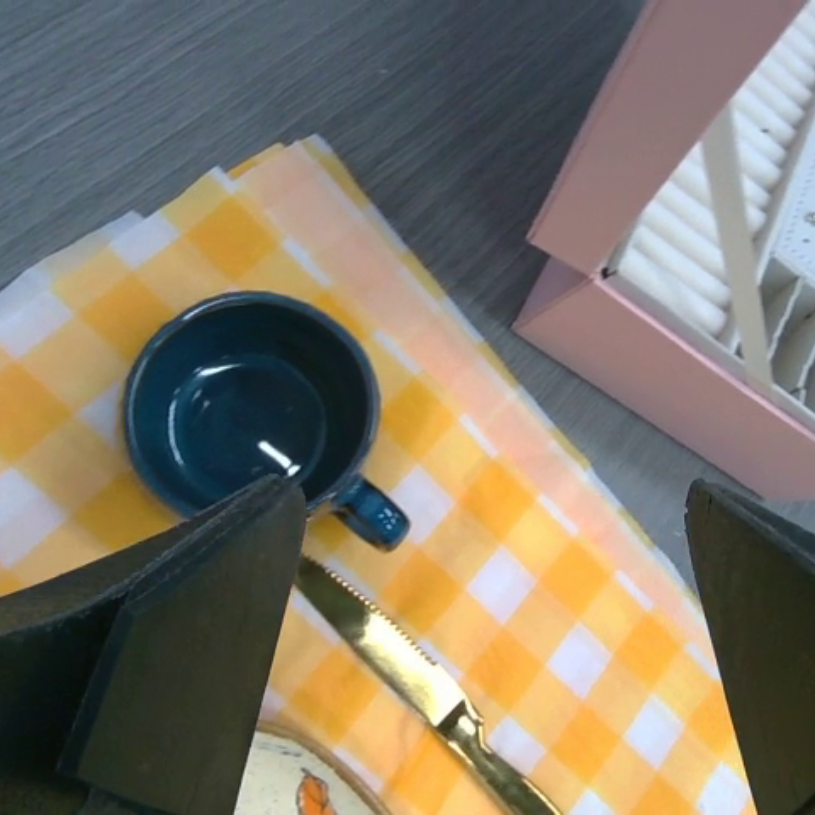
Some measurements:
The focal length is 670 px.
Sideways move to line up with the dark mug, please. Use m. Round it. 0.10 m to the left
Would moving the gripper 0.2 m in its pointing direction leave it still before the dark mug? no
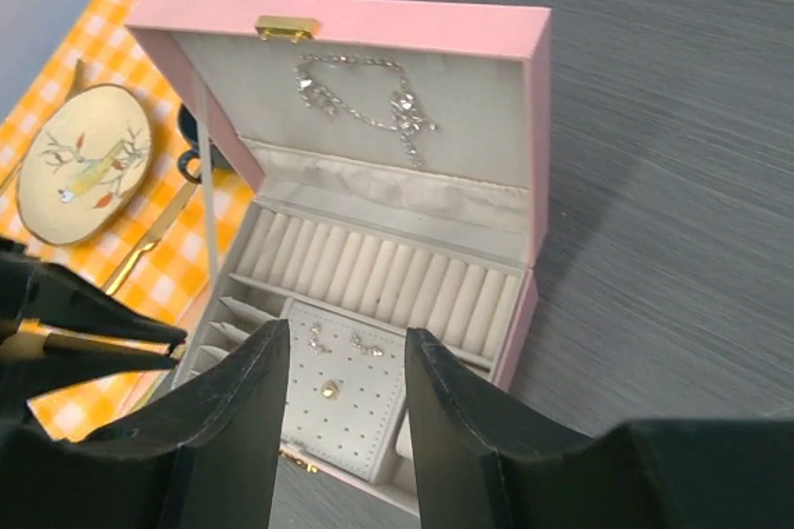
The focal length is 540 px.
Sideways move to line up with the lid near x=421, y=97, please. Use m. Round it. 0.04 m to the right
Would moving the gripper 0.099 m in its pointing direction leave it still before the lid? yes
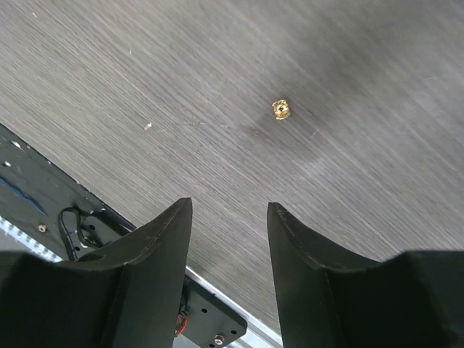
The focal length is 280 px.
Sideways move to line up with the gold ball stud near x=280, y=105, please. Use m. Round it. 0.03 m to the right
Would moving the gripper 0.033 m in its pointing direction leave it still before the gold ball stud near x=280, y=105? yes
